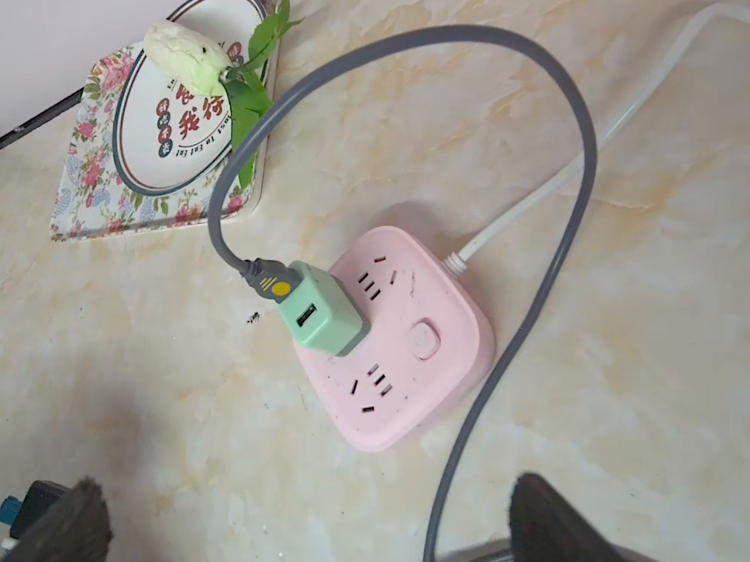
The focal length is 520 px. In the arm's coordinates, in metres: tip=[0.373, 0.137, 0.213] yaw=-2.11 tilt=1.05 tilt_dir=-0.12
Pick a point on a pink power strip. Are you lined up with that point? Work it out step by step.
Pink power strip: at (420, 362)
Spot straight below the gripper: (559, 497)
Offset right in the image ≈ -0.049 m
Offset up in the image ≈ 0.058 m
Image right, in the arm's axes = (cos(yaw), sin(yaw)) = (cos(-2.11), sin(-2.11)) = (-0.513, -0.858)
Image up, in the arm's axes = (-sin(yaw), cos(yaw)) = (0.858, -0.513)
Move = offset right × image right + offset up × image up = -0.049 × (-0.513, -0.858) + 0.058 × (0.858, -0.513) = (0.075, 0.012) m
New position = tip + move = (0.373, 0.137) + (0.075, 0.012) = (0.448, 0.149) m
Distance to move = √(0.075² + 0.012²) = 0.076 m
Lined up (within 0.02 m)? 0.076 ≥ 0.02, so no
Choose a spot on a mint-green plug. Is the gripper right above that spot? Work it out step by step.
Mint-green plug: at (320, 316)
Spot straight below the gripper: (559, 497)
Offset right in the image ≈ -0.080 m
Offset up in the image ≈ 0.076 m
Image right, in the arm's axes = (cos(yaw), sin(yaw)) = (cos(-2.11), sin(-2.11)) = (-0.513, -0.858)
Image up, in the arm's axes = (-sin(yaw), cos(yaw)) = (0.858, -0.513)
Move = offset right × image right + offset up × image up = -0.080 × (-0.513, -0.858) + 0.076 × (0.858, -0.513) = (0.106, 0.030) m
New position = tip + move = (0.373, 0.137) + (0.106, 0.030) = (0.479, 0.167) m
Distance to move = √(0.106² + 0.030²) = 0.110 m
Lined up (within 0.02 m)? 0.110 ≥ 0.02, so no
